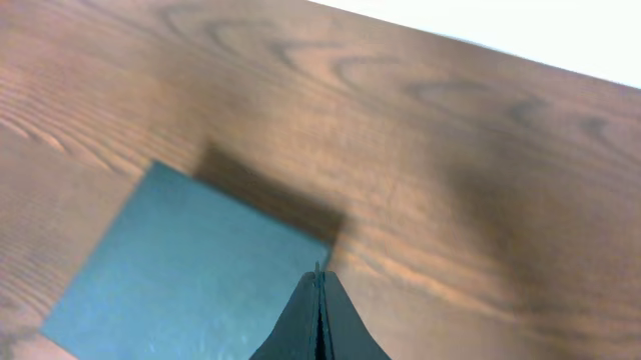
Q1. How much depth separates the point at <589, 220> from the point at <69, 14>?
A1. 124 millimetres farther.

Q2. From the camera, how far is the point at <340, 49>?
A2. Close to 460 millimetres.

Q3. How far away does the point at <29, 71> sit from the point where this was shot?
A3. Close to 468 millimetres.

